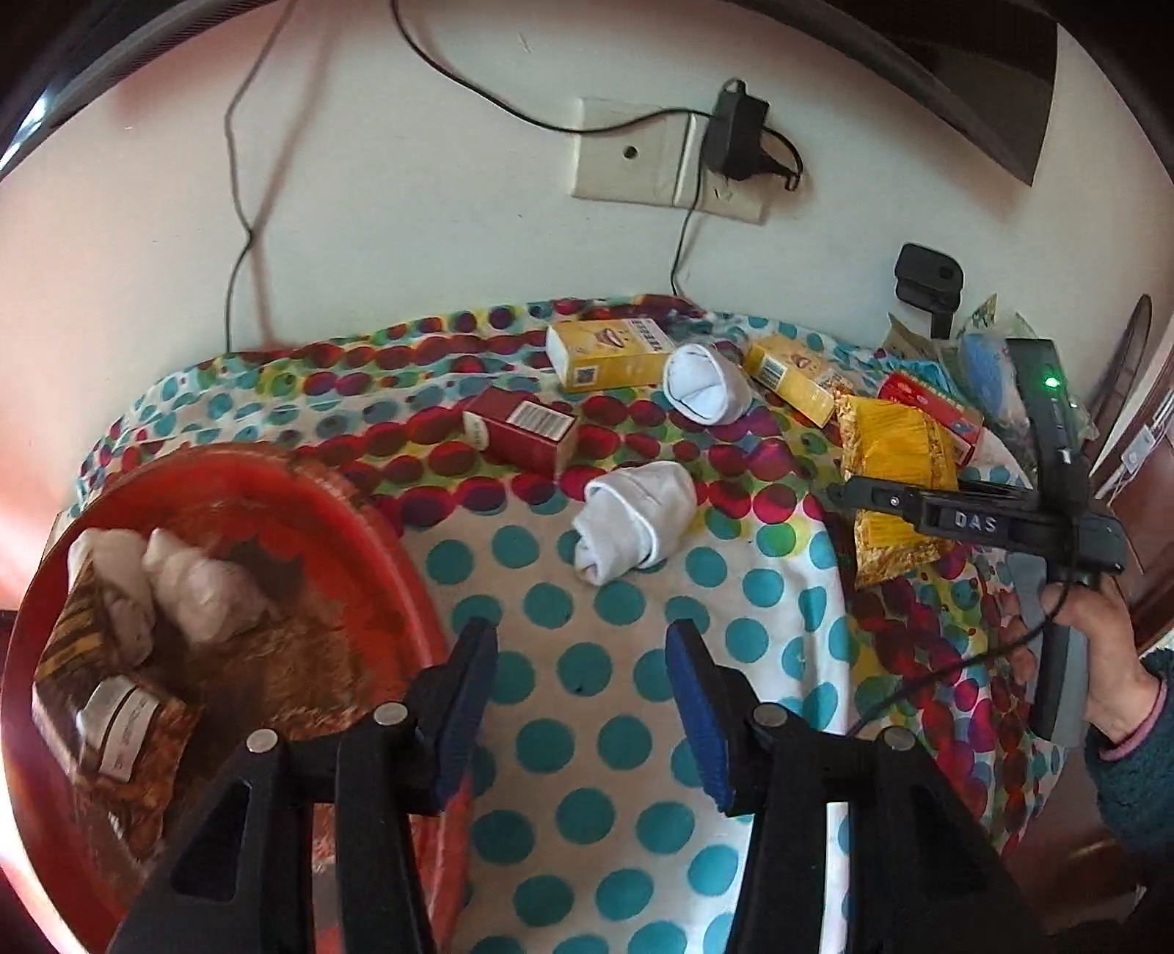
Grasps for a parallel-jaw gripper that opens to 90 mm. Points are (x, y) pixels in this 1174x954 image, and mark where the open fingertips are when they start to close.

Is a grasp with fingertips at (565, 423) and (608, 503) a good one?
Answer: No

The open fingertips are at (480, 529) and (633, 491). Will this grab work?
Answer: No

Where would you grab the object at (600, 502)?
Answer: [[550, 547], [698, 509]]

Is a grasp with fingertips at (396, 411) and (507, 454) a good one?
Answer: No

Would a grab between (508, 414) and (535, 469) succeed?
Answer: No

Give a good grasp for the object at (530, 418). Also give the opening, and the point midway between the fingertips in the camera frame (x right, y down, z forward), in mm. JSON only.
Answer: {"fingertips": [[458, 422], [584, 467]], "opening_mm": 85, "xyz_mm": [-37, -38, 265]}

